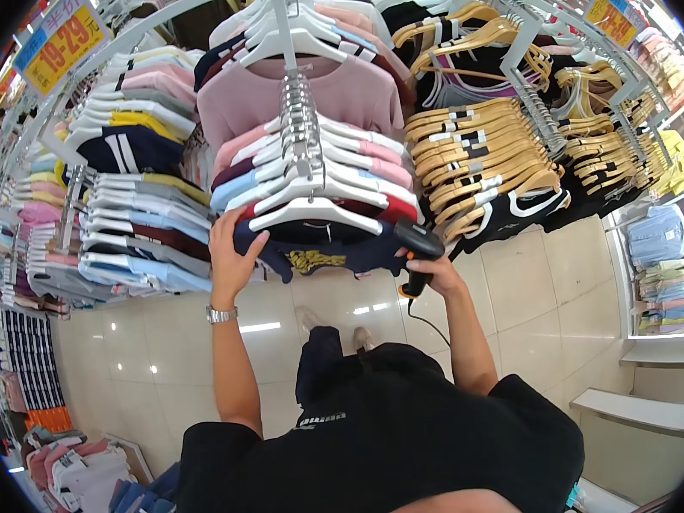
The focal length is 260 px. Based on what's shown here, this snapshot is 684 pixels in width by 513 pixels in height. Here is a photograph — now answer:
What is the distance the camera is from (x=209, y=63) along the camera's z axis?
38.2 cm

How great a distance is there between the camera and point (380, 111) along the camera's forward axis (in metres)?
0.48

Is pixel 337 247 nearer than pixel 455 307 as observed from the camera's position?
No

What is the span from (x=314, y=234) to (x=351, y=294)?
2.615ft

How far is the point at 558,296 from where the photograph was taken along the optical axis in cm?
132.8

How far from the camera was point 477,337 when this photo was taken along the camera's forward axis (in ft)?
1.45

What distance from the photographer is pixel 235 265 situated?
41.6 centimetres

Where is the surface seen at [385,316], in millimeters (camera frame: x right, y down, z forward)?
(254, 351, 1498)

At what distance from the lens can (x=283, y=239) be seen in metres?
0.61

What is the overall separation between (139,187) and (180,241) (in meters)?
0.18

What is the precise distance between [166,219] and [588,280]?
233.7 cm

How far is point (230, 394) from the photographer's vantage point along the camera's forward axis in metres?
0.38

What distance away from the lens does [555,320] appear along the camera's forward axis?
4.318ft

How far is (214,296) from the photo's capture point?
1.348ft

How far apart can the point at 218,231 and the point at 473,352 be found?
52.2 cm

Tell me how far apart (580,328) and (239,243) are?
208.4 centimetres

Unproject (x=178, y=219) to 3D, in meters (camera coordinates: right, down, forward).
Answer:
(-0.394, -0.088, 0.537)

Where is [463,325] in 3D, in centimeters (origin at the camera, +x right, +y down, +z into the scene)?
(23.2, 13.2, 45.0)

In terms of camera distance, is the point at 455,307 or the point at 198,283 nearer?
the point at 455,307

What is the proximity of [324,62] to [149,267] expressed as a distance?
55.7cm
